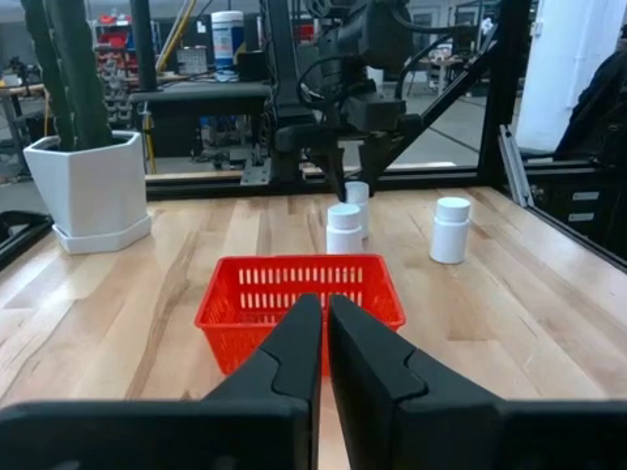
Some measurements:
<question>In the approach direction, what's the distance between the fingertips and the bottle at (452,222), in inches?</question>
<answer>14.6 in forward.</answer>
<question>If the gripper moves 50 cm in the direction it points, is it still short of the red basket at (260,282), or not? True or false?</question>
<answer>False.</answer>
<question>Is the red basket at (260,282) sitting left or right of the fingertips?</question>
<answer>Going by the photo, left.</answer>
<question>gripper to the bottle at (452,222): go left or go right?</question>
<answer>The answer is right.</answer>
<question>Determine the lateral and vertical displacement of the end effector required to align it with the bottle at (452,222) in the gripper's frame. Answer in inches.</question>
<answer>The sideways and vertical offset from the gripper's axis to the bottle at (452,222) is 7.1 in right and 3.7 in down.</answer>
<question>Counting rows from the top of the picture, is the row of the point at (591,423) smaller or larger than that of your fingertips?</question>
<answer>The row number is larger for the point at (591,423).</answer>
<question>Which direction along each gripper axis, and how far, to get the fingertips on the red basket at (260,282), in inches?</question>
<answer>The gripper should go 1.4 in left, 4.7 in down and 10.5 in forward.</answer>
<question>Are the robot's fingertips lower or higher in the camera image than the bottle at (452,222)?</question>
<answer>The robot's fingertips are lower in the camera image.</answer>
